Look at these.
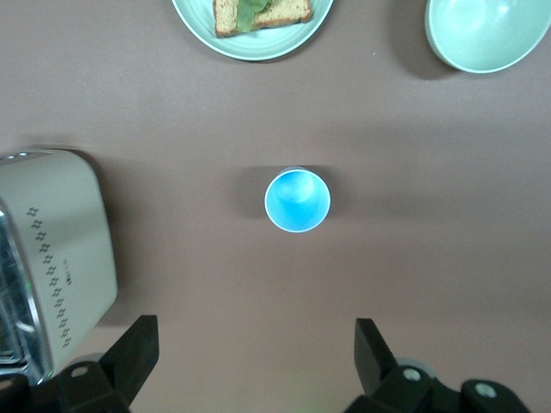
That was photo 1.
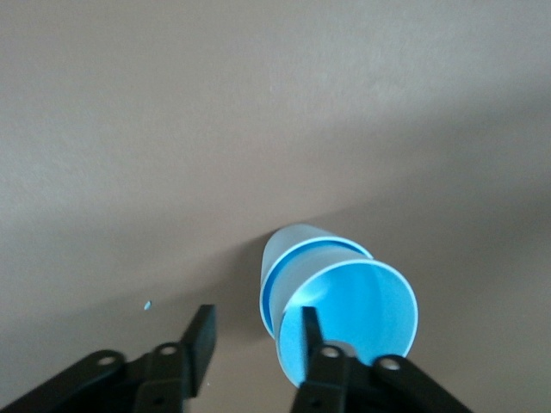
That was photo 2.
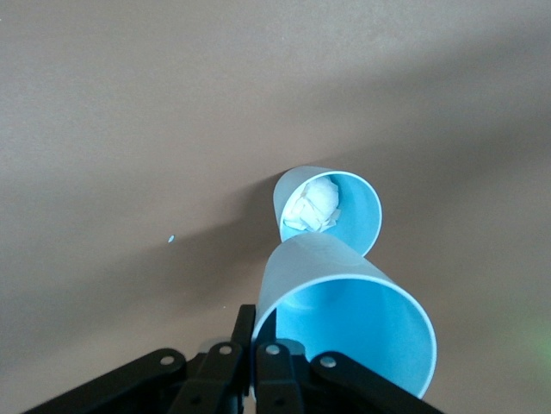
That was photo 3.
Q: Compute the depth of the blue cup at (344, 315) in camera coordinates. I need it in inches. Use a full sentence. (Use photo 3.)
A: The distance between the camera and the blue cup at (344, 315) comes out to 7.6 inches.
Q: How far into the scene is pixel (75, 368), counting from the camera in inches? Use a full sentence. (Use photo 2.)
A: Pixel (75, 368) sits 4.1 inches from the camera.
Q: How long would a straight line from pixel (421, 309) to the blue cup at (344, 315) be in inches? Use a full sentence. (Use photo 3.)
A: The actual distance between pixel (421, 309) and the blue cup at (344, 315) is close to 2.8 inches.
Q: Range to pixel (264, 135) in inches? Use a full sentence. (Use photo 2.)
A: Measured from the camera, pixel (264, 135) is 10.1 inches away.
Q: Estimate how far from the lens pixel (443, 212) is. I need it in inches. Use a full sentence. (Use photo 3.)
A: Pixel (443, 212) is at a depth of 13.8 inches.
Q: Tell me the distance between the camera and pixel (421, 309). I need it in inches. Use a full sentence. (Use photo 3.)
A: As far as I can tell, pixel (421, 309) is 5.0 inches from the camera.
